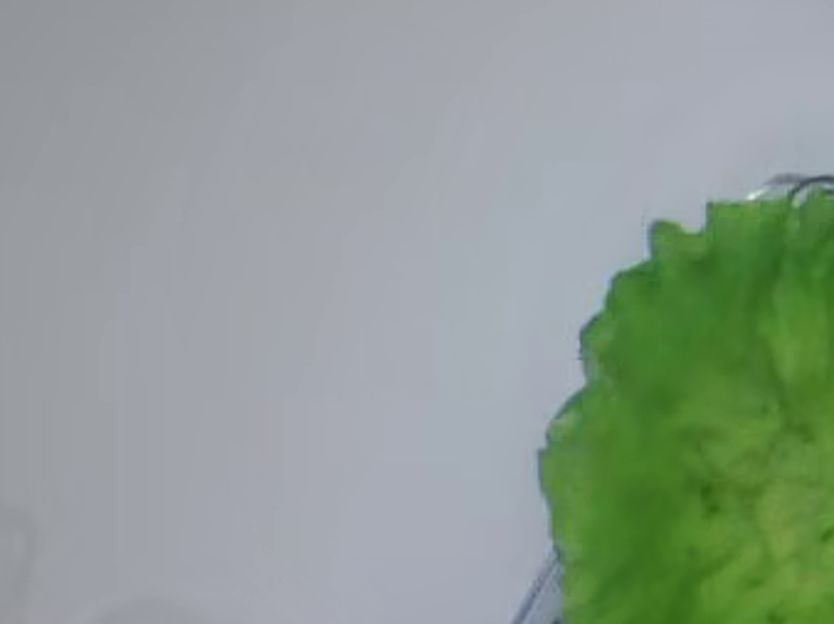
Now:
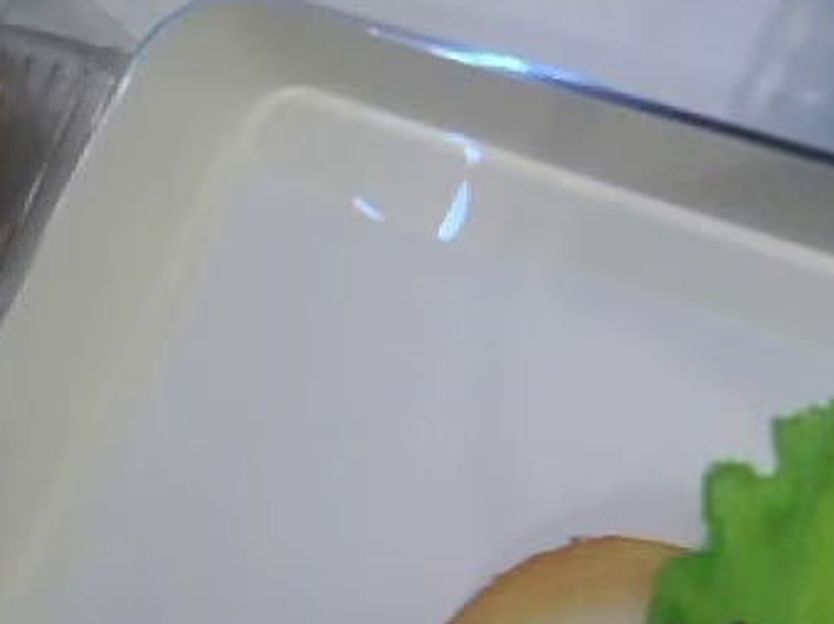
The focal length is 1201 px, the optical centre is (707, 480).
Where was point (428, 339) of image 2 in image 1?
out of view
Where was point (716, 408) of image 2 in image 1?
out of view
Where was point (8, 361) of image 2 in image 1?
out of view
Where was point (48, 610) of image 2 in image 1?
out of view
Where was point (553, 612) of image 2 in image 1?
out of view
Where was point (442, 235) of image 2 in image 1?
out of view
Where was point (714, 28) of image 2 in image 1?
out of view
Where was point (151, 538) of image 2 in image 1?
out of view
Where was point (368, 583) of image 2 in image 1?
out of view
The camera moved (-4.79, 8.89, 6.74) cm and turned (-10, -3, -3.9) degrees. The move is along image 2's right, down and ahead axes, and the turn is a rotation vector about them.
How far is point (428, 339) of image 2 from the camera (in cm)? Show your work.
Match in image 1: out of view, so can't triangulate
Depth by eye ≈ 26.3 cm
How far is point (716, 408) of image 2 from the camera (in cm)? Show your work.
Match in image 1: out of view, so can't triangulate
Depth by eye ≈ 23.6 cm
